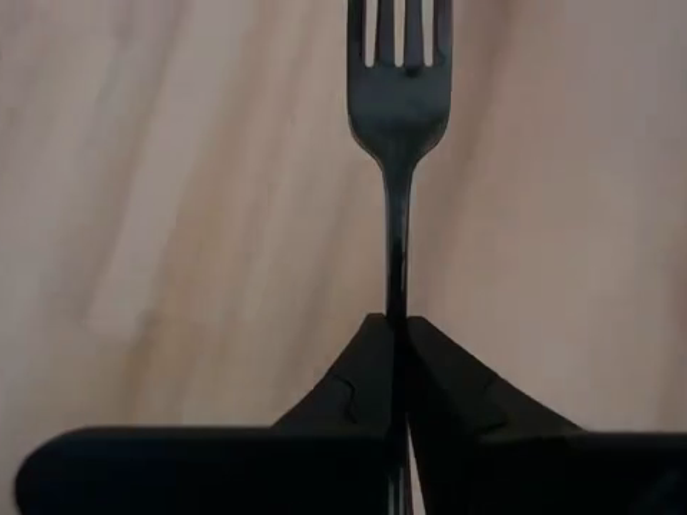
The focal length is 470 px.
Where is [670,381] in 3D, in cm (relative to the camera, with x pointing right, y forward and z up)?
(14.8, 20.1, -5.6)

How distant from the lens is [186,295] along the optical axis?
0.636 feet

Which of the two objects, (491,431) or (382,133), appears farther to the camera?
(382,133)

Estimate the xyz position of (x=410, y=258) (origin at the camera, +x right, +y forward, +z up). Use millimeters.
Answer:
(29, 200, 0)

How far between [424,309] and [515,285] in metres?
0.043

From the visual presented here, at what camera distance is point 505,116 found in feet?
0.682

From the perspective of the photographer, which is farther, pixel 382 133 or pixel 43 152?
pixel 43 152

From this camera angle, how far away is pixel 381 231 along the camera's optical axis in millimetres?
200

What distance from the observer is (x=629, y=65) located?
21.3 cm

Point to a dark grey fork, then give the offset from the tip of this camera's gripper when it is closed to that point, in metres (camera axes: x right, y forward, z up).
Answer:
(398,86), offset (-0.002, -0.005, 0.058)

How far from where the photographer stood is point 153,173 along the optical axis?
19.8 cm

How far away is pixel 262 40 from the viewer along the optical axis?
0.674ft

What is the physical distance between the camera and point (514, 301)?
0.201 metres

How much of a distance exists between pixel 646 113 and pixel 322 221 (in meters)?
0.161

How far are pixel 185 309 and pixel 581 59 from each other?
8.34 inches

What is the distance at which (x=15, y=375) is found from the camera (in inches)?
7.38

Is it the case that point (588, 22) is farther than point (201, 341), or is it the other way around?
point (588, 22)

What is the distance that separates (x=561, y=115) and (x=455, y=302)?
100 mm
